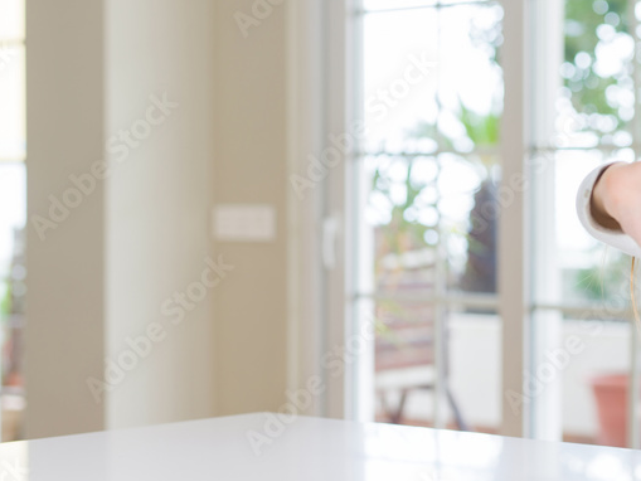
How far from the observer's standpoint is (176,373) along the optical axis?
126 inches

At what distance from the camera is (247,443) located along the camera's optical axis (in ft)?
3.65

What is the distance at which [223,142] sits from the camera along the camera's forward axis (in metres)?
3.24

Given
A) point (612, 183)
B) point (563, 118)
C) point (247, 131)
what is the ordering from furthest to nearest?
point (247, 131), point (563, 118), point (612, 183)

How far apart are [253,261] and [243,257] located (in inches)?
1.7

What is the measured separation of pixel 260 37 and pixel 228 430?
81.8 inches

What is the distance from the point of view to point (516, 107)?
2693mm

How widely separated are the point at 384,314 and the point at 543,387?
1.85 feet

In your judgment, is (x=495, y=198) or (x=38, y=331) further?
(x=38, y=331)

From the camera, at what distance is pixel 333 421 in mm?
1262

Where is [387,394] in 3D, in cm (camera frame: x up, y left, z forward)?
(-47, -20, 311)

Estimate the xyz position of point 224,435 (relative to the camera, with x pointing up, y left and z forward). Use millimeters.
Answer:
(-222, 108, 1179)

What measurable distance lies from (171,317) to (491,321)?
98 centimetres

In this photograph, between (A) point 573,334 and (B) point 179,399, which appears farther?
(B) point 179,399

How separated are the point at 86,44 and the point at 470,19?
112 cm

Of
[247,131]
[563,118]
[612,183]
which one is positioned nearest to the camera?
[612,183]

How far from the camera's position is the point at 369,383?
10.1 ft

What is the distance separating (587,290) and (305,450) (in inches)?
82.4

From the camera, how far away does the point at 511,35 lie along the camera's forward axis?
2.69 metres

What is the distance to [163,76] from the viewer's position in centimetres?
316

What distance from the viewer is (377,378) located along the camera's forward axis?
3.10 metres

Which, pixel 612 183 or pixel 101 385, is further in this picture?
pixel 101 385

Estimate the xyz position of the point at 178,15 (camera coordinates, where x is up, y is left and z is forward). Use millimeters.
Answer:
(691, 433, 3191)
